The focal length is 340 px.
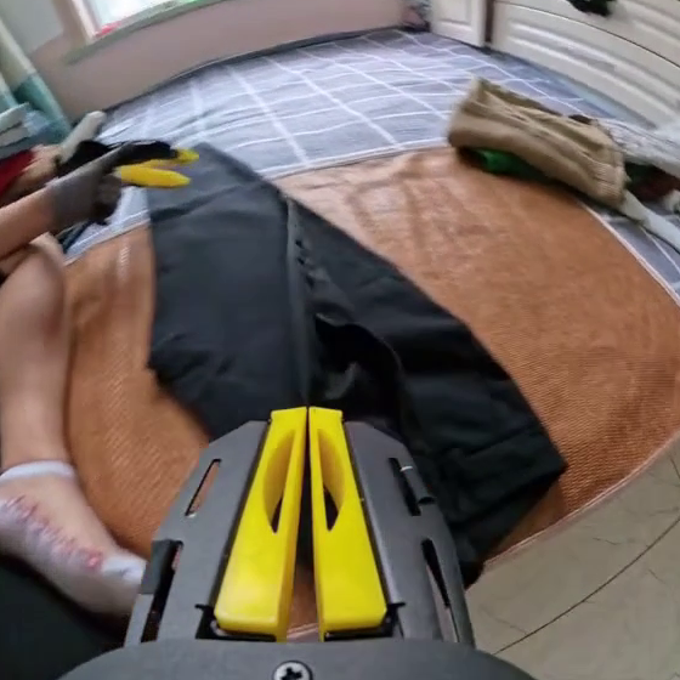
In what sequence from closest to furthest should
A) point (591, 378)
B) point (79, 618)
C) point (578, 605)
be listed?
point (79, 618) → point (591, 378) → point (578, 605)

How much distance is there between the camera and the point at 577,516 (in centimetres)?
24.5

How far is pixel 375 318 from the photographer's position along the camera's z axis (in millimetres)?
355

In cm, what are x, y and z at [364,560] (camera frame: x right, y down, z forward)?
(0.6, 4.6, 6.1)

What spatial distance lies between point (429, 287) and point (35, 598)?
1.776 ft

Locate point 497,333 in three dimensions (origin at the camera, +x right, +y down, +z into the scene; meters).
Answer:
(0.173, -0.013, 0.358)

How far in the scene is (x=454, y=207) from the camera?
1.642 ft

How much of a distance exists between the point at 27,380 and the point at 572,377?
61.9 centimetres

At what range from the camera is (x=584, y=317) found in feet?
1.203

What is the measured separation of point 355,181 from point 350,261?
217 millimetres

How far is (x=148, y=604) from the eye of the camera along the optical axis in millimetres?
46

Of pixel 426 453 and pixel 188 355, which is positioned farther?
pixel 188 355

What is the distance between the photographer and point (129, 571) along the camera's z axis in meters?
0.182

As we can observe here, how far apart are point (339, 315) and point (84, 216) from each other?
366mm

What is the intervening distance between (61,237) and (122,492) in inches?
21.76

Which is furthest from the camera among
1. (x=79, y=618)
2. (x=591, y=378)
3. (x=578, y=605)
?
(x=578, y=605)

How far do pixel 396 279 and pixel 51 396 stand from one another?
44.0 centimetres

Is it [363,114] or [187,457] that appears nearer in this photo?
[187,457]

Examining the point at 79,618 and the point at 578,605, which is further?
the point at 578,605

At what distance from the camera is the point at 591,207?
502 mm

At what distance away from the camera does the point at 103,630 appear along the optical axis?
178 mm

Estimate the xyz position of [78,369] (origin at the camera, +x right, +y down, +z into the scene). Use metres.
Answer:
(-0.332, 0.022, 0.355)

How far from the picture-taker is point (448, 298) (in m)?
0.392
